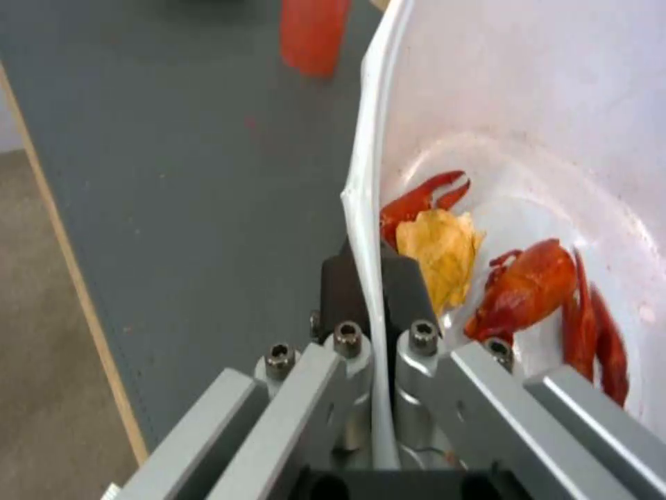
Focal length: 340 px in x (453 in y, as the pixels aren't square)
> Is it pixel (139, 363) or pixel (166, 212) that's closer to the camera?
pixel (139, 363)
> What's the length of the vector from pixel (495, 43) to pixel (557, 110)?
4.7 cm
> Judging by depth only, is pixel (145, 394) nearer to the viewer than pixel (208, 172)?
yes
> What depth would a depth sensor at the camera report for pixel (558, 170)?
19.5 cm
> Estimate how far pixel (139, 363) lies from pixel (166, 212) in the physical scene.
8.4 cm
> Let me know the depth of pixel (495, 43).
17.0 cm
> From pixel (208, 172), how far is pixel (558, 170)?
23.2 cm
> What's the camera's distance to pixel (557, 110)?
18.3 cm
